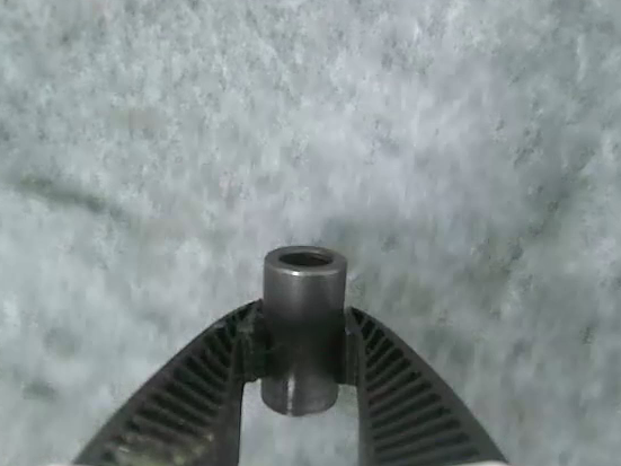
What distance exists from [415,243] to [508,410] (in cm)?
5.5

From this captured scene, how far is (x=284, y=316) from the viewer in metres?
0.116

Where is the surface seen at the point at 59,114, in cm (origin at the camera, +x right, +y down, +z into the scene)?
(-7.0, -3.3, 14.4)

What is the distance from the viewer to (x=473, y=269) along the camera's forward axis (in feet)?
0.479

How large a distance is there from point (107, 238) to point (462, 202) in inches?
3.97

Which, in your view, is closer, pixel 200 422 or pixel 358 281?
pixel 200 422

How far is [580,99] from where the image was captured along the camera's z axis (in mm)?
147

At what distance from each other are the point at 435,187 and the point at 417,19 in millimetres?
48

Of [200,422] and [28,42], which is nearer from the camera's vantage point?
[200,422]

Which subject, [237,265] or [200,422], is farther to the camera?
[237,265]

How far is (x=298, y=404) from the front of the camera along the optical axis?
11.9 cm

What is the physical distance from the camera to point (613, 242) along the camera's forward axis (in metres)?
0.147

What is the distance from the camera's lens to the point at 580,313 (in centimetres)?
14.6

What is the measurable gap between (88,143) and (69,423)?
0.078m

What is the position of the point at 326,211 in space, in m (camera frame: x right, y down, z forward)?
(0.005, -0.006, 0.145)

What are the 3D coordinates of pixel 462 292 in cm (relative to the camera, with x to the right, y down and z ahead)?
(4.4, 1.7, 14.6)

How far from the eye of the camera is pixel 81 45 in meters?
0.144

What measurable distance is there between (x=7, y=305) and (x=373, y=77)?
120 mm

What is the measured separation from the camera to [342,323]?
122mm

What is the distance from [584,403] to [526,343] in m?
0.024

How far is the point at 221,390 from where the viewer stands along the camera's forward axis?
9.9 centimetres
